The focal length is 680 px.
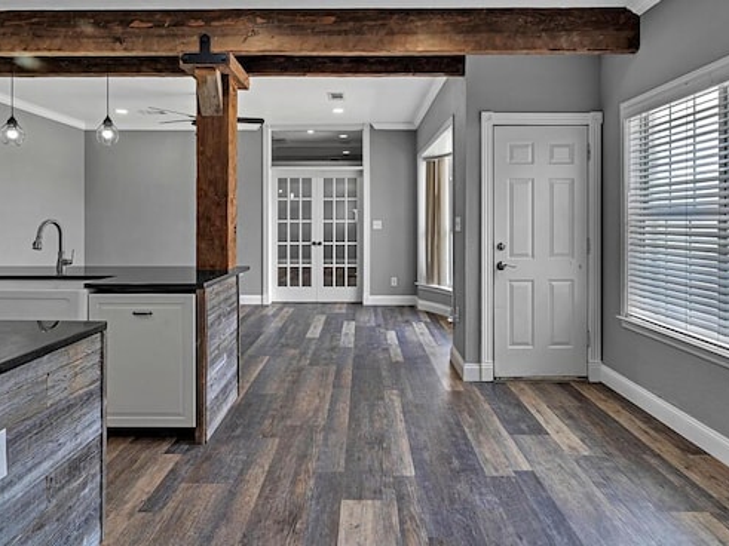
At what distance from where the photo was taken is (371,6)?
4.12 m

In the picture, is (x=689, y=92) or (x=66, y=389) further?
(x=689, y=92)

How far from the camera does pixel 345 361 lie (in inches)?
223

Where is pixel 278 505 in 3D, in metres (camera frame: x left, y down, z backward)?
(0.34, 0.92, -2.69)

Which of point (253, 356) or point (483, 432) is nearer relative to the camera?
point (483, 432)

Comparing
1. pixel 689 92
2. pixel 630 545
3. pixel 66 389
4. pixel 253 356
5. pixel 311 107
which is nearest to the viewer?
pixel 66 389

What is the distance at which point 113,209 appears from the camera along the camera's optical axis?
964 cm

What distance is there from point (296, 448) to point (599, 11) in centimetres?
313

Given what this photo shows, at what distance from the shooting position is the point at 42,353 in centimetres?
158

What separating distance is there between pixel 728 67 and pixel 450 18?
5.44ft

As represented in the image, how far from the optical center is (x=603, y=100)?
188 inches

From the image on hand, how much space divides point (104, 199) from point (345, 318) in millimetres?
3985

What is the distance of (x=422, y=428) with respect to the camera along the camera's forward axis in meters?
3.75

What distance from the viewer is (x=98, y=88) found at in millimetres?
7220

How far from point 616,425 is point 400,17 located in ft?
8.89

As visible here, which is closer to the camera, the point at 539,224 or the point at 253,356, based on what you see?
the point at 539,224

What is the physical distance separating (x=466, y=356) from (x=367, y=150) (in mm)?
5101

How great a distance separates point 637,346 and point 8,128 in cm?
472

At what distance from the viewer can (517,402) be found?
4.31 metres

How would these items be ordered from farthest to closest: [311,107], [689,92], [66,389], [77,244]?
[77,244] > [311,107] > [689,92] > [66,389]

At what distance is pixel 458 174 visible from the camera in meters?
5.26

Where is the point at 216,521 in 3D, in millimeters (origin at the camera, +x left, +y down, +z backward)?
(551, 923, -2535)

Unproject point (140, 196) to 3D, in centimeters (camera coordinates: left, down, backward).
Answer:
(317, -108, -966)
